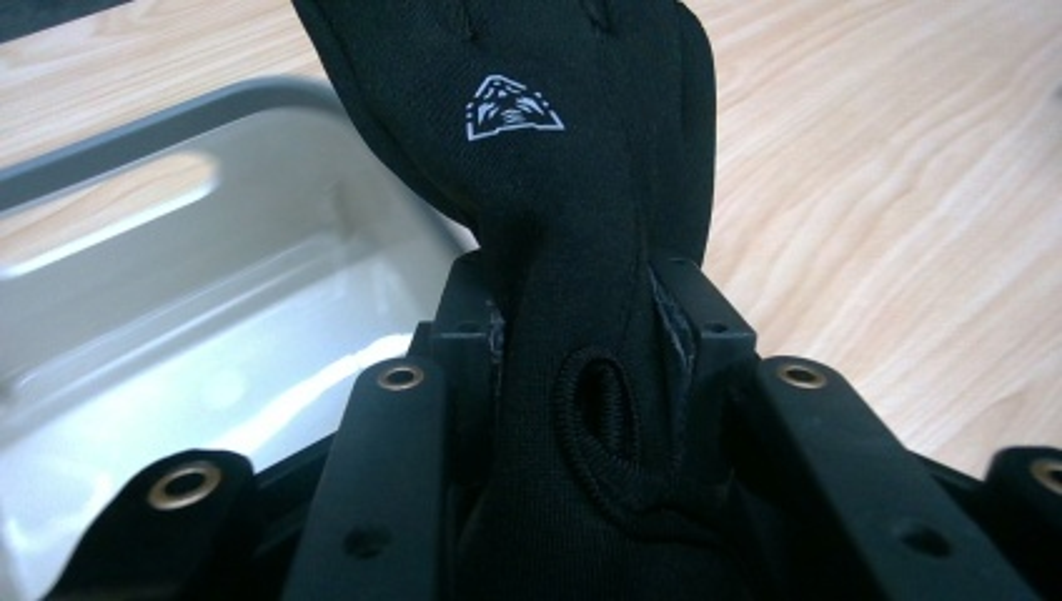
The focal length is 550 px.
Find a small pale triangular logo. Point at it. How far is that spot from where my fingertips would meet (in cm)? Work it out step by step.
Where the fingertips would meet: at (579, 310), depth: about 11.2 cm
Small pale triangular logo: at (507, 106), depth: about 10.4 cm
Ahead = object depth - fingertip depth = 10.4 - 11.2 = -0.8 cm
Right of the fingertips: about -1.4 cm
Down from the fingertips: about -3.9 cm
Total distance = sqrt(ahead^2 + right^2 + down^2) = sqrt((-0.8)^2 + (-1.4)^2 + (-3.9)^2) = 4.2 cm
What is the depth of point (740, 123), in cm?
32.7
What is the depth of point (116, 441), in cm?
21.9
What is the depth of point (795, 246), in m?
0.290
